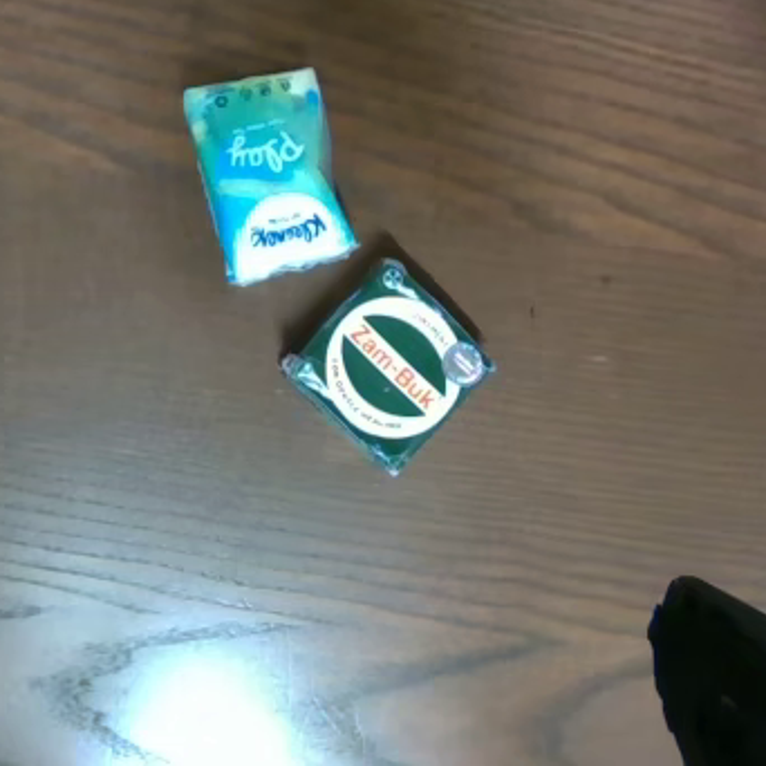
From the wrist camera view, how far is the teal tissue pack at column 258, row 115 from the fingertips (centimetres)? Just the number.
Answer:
22.0
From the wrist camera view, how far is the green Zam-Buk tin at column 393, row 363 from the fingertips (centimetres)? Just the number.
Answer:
20.2
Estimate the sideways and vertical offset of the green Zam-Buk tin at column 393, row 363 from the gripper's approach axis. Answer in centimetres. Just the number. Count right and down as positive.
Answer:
3.8, 5.5
